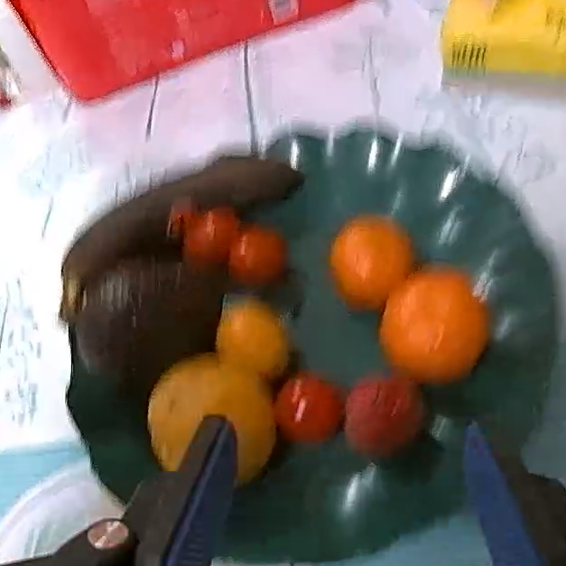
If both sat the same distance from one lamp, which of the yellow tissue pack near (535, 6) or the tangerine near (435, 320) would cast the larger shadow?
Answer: The yellow tissue pack.
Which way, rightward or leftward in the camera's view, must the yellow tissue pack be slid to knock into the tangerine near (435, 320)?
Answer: Leftward.
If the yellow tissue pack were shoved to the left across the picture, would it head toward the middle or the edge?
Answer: The middle.
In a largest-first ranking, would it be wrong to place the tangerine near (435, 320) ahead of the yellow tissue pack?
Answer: Yes.
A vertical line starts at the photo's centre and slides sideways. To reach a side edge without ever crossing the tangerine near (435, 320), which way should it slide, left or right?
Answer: Left.
